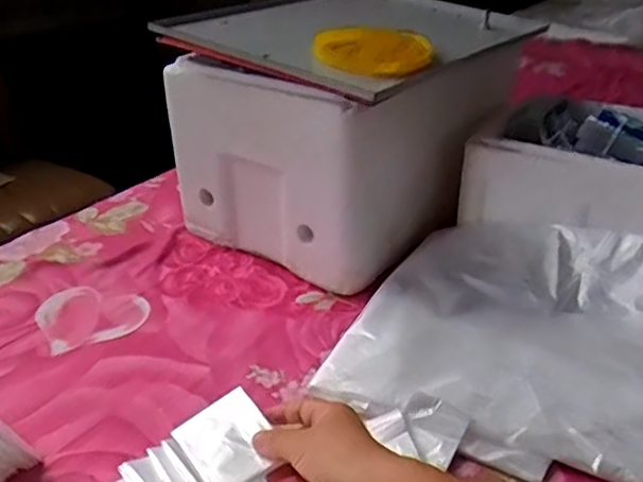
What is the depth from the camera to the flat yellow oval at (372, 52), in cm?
72.0
